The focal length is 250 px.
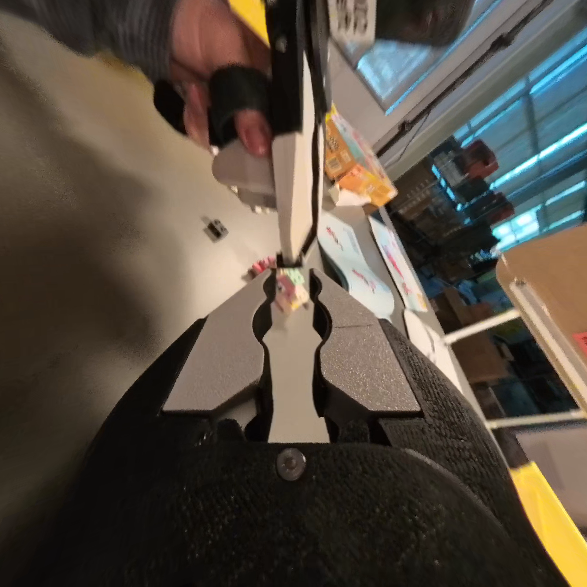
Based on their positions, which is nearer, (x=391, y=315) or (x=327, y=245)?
(x=327, y=245)

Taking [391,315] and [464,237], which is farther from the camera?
[464,237]

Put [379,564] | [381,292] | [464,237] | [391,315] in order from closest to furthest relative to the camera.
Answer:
[379,564] < [381,292] < [391,315] < [464,237]

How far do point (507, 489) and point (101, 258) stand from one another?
0.203 metres

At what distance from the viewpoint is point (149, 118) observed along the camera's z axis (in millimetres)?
241

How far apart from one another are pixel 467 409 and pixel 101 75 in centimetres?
35.7

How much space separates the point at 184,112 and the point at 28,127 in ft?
0.334

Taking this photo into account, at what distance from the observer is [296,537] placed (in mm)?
41

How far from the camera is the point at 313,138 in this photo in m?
0.155

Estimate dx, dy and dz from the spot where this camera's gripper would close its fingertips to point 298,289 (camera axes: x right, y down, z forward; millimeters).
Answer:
(5, 10, 75)

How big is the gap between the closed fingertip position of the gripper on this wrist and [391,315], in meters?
0.308

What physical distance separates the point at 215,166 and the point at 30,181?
11.2 centimetres

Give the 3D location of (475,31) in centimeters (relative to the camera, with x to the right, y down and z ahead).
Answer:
(186.7, -268.6, 252.9)

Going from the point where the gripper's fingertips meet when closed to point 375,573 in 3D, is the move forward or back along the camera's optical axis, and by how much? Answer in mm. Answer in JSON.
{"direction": "back", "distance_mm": 116}

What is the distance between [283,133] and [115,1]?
110mm

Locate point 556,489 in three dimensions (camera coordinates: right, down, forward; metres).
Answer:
(2.826, 2.104, 2.642)

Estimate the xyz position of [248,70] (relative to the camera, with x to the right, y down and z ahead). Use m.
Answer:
(-0.022, -0.109, 0.120)

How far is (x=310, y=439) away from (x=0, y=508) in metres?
0.163

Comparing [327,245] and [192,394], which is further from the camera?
[327,245]

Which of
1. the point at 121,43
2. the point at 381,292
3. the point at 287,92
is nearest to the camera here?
the point at 287,92

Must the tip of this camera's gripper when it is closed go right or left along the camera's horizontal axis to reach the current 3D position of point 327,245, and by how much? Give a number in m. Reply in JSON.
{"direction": "right", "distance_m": 0.051}

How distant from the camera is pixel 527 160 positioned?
13.988ft

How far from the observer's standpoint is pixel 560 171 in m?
4.564

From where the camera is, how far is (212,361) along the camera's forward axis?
7.8 cm

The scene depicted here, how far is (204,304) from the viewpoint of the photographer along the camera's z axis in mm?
186

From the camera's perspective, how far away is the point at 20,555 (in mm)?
89

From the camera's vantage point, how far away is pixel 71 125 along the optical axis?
0.596 feet
